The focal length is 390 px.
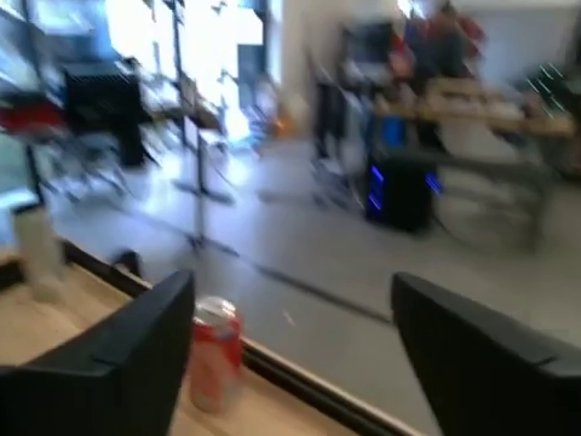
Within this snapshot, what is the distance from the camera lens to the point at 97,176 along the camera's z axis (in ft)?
11.935

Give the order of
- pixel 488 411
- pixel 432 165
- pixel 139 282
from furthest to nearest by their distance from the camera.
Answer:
pixel 432 165, pixel 139 282, pixel 488 411

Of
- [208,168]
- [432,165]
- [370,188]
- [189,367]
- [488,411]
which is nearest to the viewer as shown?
[488,411]

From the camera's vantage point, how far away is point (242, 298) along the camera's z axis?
217.1cm

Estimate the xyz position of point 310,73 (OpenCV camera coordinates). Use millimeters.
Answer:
(243, -1812, 4930)

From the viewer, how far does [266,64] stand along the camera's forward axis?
5067 mm

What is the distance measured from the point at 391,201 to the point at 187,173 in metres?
2.186

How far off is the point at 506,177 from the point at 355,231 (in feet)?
3.560

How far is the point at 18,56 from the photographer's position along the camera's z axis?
311.3 centimetres

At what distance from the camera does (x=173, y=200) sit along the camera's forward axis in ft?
11.386

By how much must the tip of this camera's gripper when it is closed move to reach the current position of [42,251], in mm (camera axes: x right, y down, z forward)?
(-392, 33, 478)

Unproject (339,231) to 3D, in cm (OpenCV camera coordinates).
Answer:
(37.3, 10.7, 306.2)

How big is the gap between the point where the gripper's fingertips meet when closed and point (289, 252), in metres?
2.609

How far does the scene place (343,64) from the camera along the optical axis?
11.577 feet

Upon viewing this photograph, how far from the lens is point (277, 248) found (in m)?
2.759

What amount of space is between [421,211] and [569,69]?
1780 millimetres

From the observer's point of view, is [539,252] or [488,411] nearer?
[488,411]

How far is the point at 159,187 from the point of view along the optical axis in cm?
376.2

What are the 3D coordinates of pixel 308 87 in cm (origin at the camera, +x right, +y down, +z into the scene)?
(21.9, -167.3, 506.4)

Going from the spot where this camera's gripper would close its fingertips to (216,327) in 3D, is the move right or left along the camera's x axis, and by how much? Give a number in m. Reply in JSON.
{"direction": "left", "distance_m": 0.080}

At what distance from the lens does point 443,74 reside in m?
2.917

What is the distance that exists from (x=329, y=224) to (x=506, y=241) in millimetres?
1317

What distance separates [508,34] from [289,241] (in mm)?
2581

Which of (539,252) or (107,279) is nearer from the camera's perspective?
(107,279)

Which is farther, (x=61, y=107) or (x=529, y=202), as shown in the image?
(x=529, y=202)

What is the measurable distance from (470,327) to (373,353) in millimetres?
1870

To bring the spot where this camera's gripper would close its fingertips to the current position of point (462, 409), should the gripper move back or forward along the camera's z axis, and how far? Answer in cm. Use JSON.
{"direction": "back", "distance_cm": 3.1}
